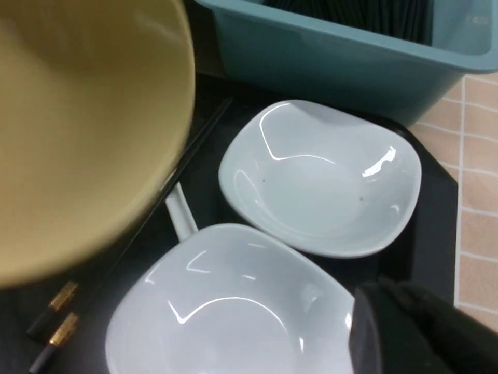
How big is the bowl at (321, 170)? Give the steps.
Actual span ≈ 13.5 cm
Edges: (230, 145), (411, 215)
Apparent span = √((411 − 230)² + (215 − 145)²) = 194 px
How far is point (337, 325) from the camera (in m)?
0.274
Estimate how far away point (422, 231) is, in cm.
31.3
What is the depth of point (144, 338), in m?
0.265
